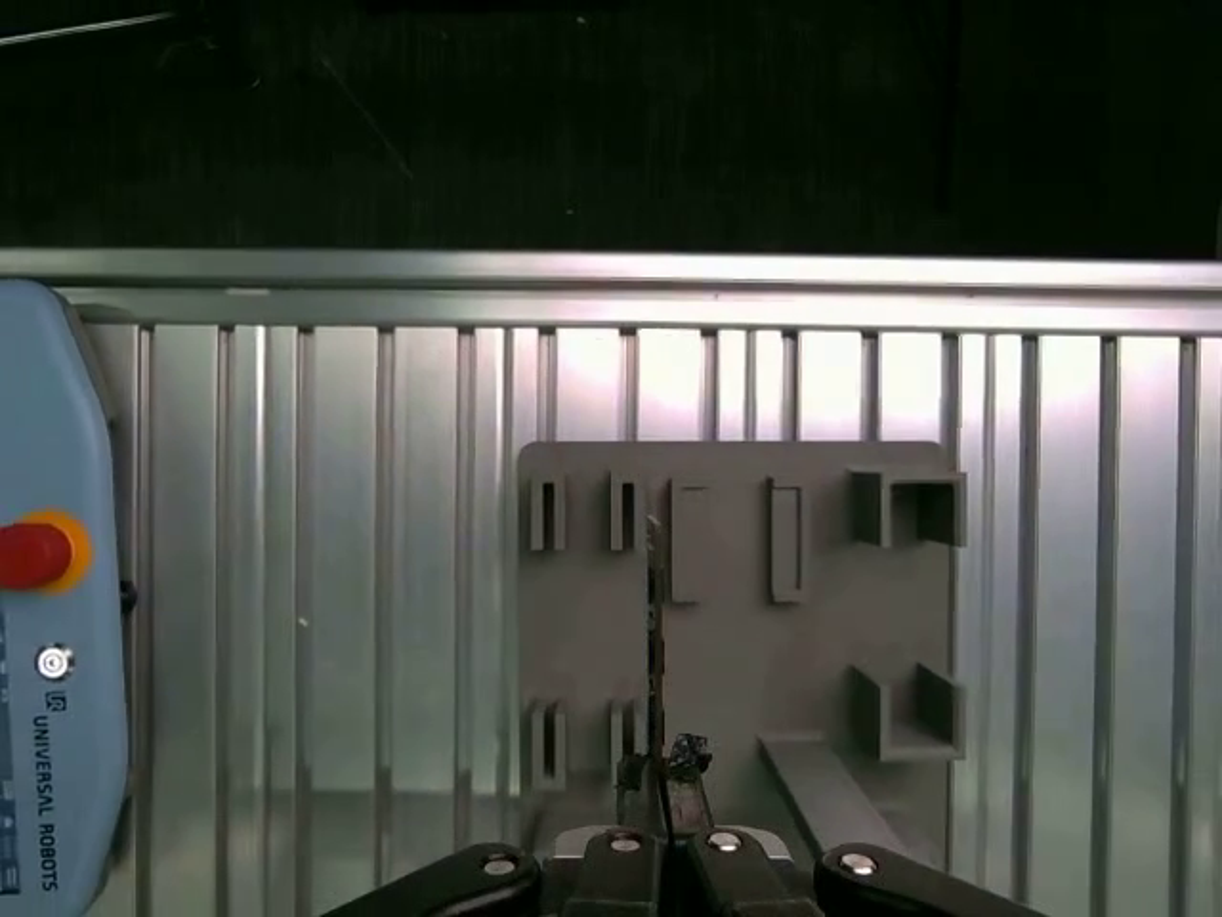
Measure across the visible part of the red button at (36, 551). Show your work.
Real size ~ 2.7 cm
Opposite edges: (36, 524), (36, 587)
Size in pixels = 587 - 524 = 63 px
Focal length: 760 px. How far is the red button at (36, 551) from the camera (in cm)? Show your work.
Depth = focal length * real size / size in pixels = 760 * 2.7 / 63 = 32.6 cm
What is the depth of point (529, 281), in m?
0.371
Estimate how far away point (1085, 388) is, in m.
0.372
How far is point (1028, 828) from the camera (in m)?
0.373
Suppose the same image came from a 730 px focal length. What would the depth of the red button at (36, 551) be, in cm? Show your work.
Depth = focal length * real size / size in pixels = 730 * 2.7 / 63 = 31.3 cm
